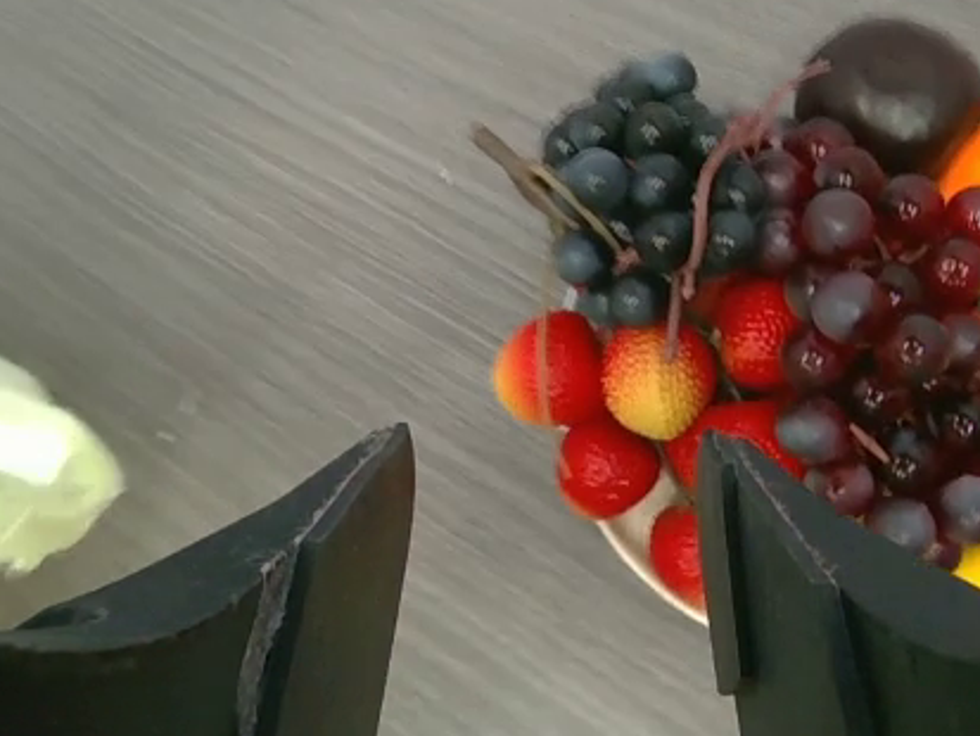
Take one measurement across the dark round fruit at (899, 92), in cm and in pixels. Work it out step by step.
Actual size ≈ 5.9 cm
Opposite edges: (821, 46), (969, 134)
Size in the image = √((969 − 821)² + (134 − 46)²) = 172 px
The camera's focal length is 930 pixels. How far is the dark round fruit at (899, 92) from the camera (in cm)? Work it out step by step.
Distance from the camera = focal length × actual size ÷ size in the image = 930 × 5.9 ÷ 172 = 31.9 cm
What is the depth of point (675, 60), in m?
0.307
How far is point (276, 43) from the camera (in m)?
0.438
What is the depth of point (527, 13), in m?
0.422
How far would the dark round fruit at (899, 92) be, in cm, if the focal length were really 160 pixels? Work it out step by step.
Distance from the camera = focal length × actual size ÷ size in the image = 160 × 5.9 ÷ 172 = 5.5 cm
